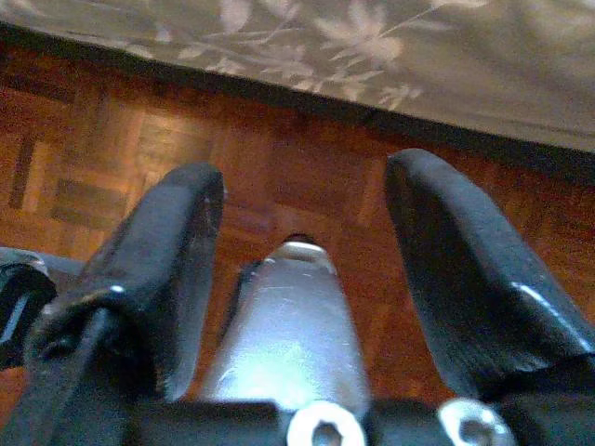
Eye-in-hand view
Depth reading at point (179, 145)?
66.3 centimetres
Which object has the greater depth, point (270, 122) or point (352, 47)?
point (270, 122)
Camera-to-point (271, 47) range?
38.5 centimetres
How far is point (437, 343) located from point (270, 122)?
62.6 centimetres
